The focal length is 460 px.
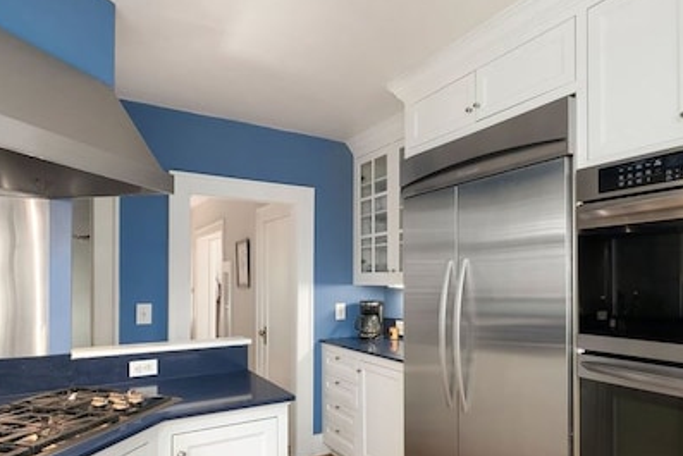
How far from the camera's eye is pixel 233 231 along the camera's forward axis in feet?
17.1

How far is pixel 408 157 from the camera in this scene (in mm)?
2595

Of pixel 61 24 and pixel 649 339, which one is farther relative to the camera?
pixel 61 24

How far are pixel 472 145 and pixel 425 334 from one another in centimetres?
95

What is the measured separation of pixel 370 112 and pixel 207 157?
3.93ft

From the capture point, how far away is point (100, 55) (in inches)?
79.4

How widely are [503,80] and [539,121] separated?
328 mm

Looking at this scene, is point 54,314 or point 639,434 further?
point 54,314

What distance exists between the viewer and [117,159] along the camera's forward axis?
1552mm

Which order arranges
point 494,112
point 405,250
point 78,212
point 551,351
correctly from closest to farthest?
point 551,351 → point 494,112 → point 405,250 → point 78,212

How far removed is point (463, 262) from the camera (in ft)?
6.88

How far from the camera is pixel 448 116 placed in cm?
235

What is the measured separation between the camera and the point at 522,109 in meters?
1.93

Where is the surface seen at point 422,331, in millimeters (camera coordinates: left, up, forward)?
(-423, -540, 2323)

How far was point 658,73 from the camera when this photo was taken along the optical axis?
58.0 inches

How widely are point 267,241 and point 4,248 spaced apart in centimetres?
243

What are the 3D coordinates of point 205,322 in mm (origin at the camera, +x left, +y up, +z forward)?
(1874, -1344, 6438)

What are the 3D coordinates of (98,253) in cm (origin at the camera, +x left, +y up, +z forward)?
(156, -18, 308)

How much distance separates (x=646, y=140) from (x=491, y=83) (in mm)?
787

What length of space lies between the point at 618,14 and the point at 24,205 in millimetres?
2297

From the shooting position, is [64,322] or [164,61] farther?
[164,61]

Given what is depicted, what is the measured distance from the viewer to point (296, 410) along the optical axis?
11.5ft

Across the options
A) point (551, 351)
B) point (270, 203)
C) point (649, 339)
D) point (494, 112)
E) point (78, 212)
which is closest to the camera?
point (649, 339)
